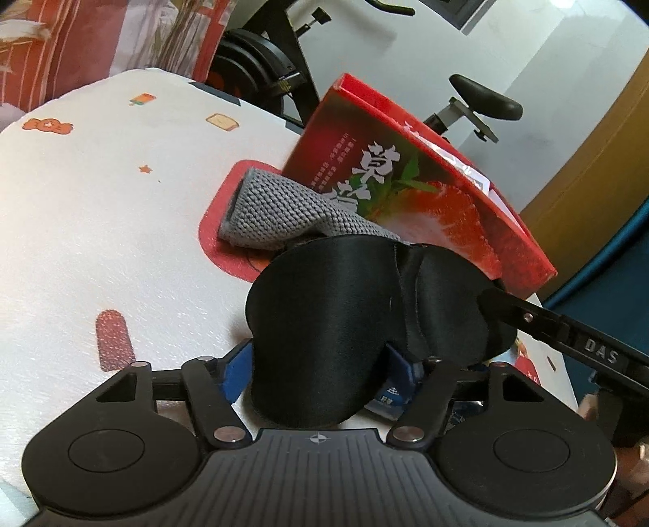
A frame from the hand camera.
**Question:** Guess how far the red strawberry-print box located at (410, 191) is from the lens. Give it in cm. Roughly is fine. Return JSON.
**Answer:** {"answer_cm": 24}

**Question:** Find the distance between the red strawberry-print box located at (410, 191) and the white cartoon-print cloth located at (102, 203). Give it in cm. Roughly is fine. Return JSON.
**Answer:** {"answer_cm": 24}

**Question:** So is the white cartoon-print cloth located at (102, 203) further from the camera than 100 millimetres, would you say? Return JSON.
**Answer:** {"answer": true}

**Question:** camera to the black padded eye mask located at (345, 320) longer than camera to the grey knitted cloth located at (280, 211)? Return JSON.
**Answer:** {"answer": false}

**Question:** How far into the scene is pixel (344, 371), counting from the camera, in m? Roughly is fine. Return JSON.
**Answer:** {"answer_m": 0.12}

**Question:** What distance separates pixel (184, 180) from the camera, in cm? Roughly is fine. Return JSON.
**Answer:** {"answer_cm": 24}

